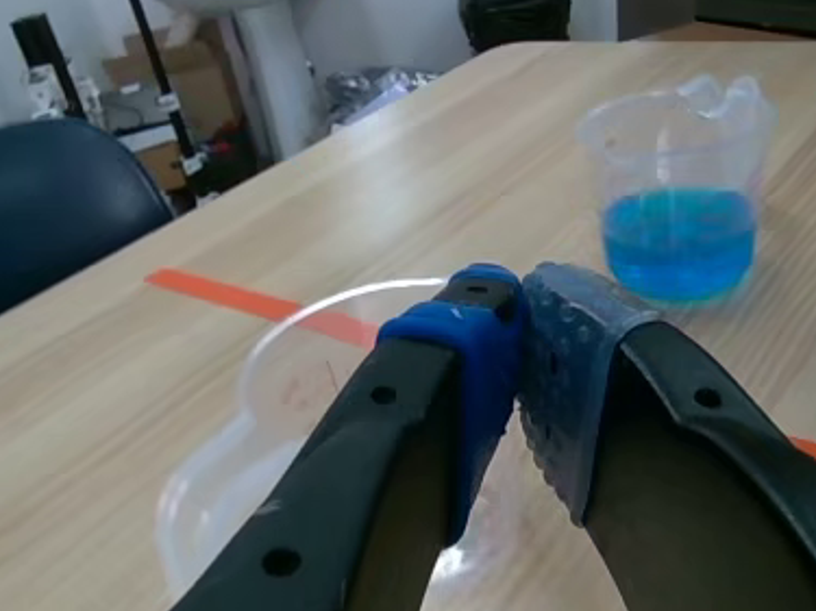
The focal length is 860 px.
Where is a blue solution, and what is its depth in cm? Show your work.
Position in the image: (680, 244)
Edges: (606, 245), (753, 245)
Size in pixels = 753 − 606 = 147 px
Actual size ≈ 7.2 cm
Depth = focal length × actual size ÷ size in pixels = 860 × 7.2 ÷ 147 = 42.1 cm
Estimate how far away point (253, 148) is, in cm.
259.9
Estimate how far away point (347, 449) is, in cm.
7.3
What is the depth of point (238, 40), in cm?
248.2
